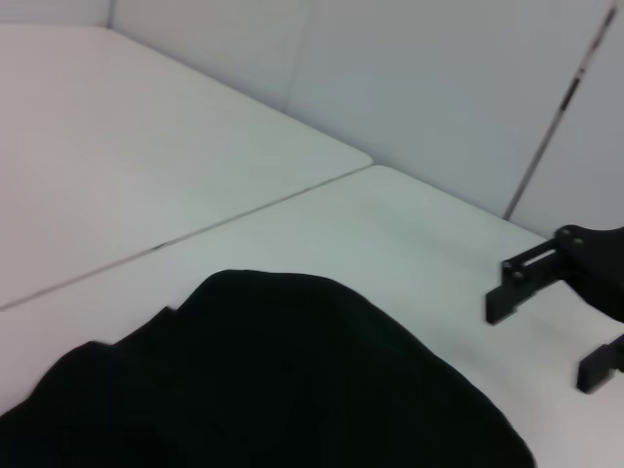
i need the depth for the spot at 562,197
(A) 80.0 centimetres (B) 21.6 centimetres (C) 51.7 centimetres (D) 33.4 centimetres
(A) 80.0 centimetres

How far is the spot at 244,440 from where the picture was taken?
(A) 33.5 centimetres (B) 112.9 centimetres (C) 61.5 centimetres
(A) 33.5 centimetres

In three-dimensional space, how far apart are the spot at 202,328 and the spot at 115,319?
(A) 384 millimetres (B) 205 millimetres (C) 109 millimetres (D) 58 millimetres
(D) 58 millimetres

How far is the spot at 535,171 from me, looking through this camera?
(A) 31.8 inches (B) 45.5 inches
(A) 31.8 inches

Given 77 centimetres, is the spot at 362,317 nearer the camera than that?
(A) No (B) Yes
(B) Yes

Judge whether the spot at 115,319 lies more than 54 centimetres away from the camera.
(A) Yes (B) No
(B) No

